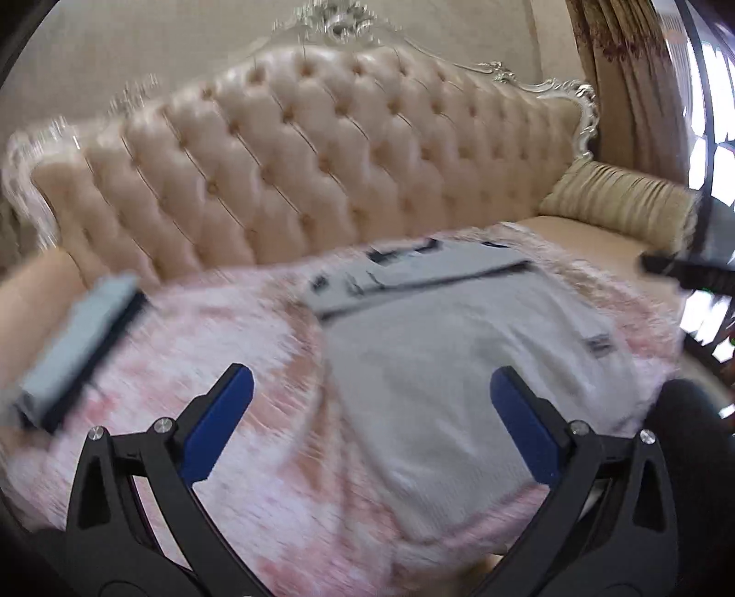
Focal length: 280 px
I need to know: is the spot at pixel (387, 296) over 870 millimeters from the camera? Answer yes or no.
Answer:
No.
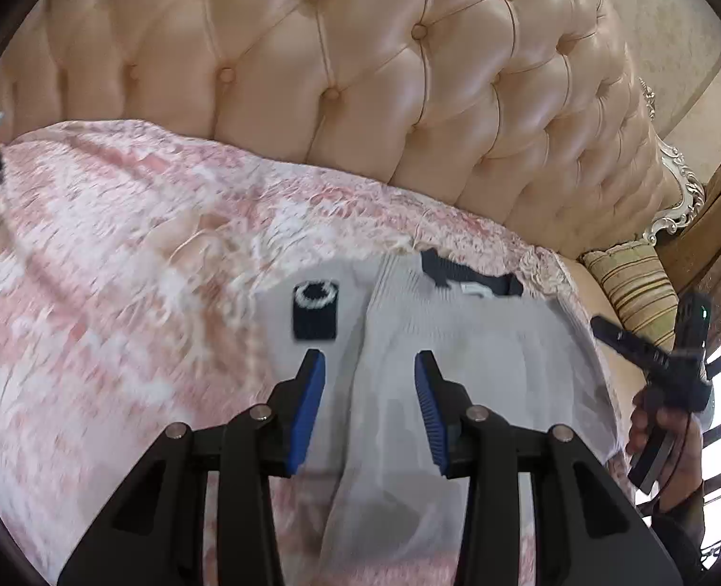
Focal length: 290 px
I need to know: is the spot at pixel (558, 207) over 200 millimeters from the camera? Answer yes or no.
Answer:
Yes.
